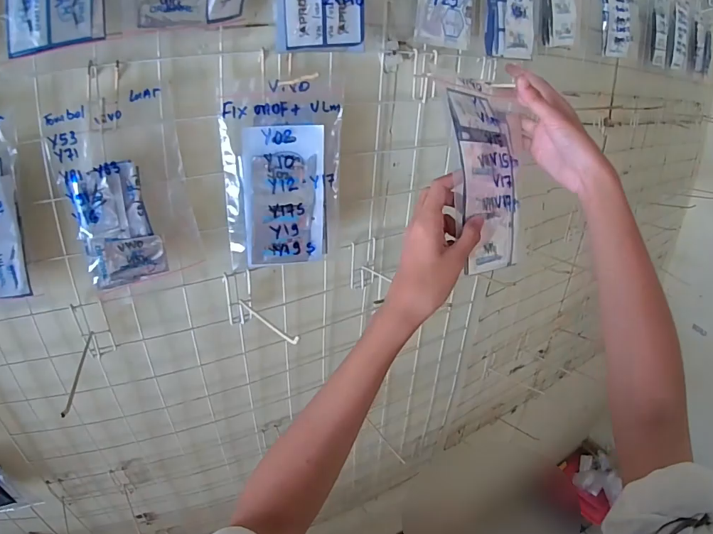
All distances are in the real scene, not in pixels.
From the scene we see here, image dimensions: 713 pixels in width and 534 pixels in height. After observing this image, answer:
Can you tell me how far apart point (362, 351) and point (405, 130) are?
0.957ft

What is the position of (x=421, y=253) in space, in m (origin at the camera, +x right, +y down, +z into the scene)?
(0.051, -0.010, 0.341)

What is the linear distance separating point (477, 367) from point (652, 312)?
614 millimetres

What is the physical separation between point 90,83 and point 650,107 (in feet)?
3.431

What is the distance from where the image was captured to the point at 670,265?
1292 mm

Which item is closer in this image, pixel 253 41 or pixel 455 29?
pixel 253 41

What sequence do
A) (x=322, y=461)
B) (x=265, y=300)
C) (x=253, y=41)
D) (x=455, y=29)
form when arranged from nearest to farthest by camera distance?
(x=322, y=461)
(x=253, y=41)
(x=455, y=29)
(x=265, y=300)

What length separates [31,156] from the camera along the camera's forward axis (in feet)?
0.982

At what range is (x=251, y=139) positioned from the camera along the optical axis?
0.395 meters

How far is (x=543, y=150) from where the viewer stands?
398 millimetres

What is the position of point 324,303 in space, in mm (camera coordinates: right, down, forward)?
(-41, 48, 568)

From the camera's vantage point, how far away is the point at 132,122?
13.37 inches

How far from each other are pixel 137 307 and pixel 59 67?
0.843 ft

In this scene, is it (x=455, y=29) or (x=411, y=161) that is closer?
(x=455, y=29)

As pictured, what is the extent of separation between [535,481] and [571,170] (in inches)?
57.93

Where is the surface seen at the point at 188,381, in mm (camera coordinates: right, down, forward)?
(-221, 157, 538)

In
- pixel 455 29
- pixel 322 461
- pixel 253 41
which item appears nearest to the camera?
pixel 322 461

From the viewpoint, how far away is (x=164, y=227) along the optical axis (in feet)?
1.317

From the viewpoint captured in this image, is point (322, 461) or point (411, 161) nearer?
point (322, 461)

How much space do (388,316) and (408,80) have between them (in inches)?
11.36

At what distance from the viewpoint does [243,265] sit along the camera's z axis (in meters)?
0.466

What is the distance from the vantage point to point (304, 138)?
16.12 inches

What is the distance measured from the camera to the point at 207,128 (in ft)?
1.248
